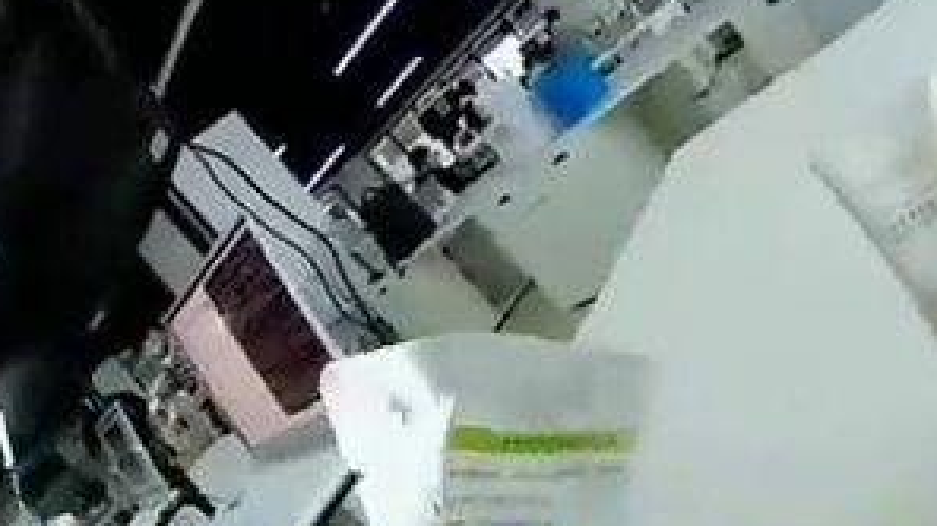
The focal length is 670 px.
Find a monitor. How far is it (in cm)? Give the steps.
Position in the image: (245, 331)
Edge pixels: (203, 268), (309, 423)
Apparent size = √((309 - 203)² + (423 - 268)²) = 188 px
Actual size ≈ 21.6 cm
Depth = focal length × actual size / apparent size = 670 × 21.6 / 188 = 77.0 cm
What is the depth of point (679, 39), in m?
2.58
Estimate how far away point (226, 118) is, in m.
4.84
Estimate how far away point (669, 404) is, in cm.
51.9
